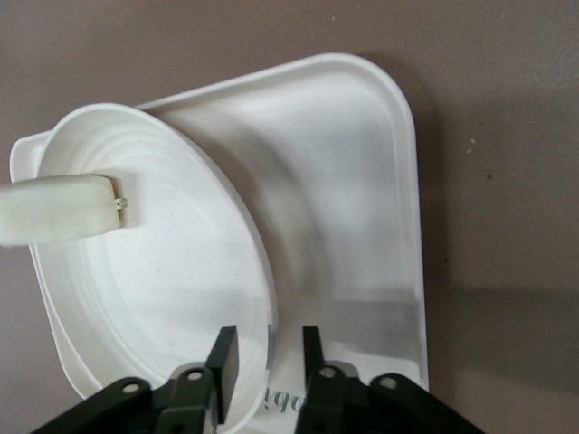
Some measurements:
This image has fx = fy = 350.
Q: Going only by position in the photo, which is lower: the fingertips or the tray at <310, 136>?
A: the fingertips
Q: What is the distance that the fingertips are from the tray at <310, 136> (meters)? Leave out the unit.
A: 0.099
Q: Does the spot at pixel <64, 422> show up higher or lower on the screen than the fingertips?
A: lower
